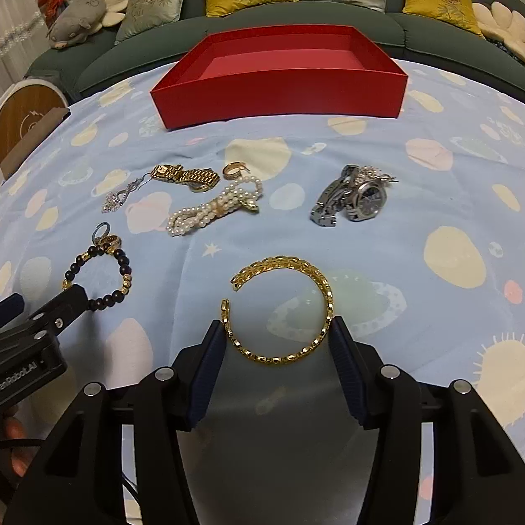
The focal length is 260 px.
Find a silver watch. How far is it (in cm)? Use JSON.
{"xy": [354, 195], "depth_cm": 14.9}
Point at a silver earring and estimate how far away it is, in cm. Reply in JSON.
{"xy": [121, 197], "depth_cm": 19.1}
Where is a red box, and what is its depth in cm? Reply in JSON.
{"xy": [275, 95], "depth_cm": 19.4}
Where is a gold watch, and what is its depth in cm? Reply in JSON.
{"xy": [188, 176], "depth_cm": 18.7}
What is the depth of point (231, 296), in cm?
13.9
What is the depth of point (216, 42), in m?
0.305
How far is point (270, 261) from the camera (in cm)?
14.7
